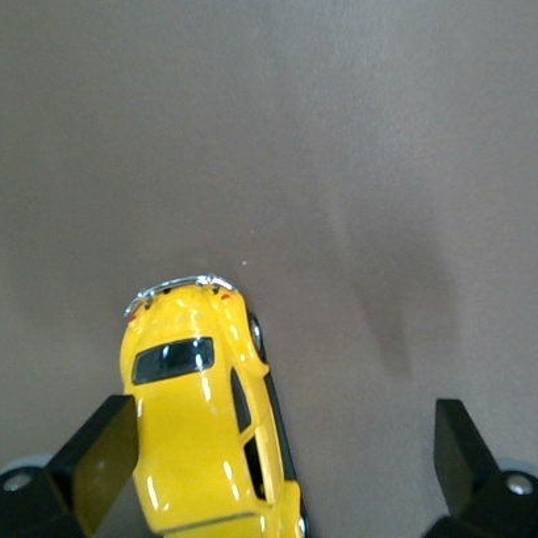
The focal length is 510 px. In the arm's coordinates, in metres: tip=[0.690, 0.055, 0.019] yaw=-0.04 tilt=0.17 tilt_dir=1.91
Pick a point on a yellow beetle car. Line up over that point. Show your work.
Yellow beetle car: at (213, 472)
Spot straight below the gripper: (296, 393)
Error right in the image: about -0.020 m
Error up in the image: about -0.012 m
Image right, in the arm's axes = (cos(yaw), sin(yaw)) = (cos(-0.04), sin(-0.04)) = (0.999, -0.040)
Image up, in the arm's axes = (-sin(yaw), cos(yaw)) = (0.040, 0.999)
Move = error right * image right + error up * image up = -0.020 * (0.999, -0.040) + (-0.012) * (0.040, 0.999) = (-0.020, -0.011) m
New position = tip + move = (0.690, 0.055) + (-0.020, -0.011) = (0.670, 0.044) m
Distance to move = sqrt((-0.020)^2 + (-0.011)^2) = 0.023 m
Lined up to begin with (within 0.02 m)? 0.023 >= 0.02, so no
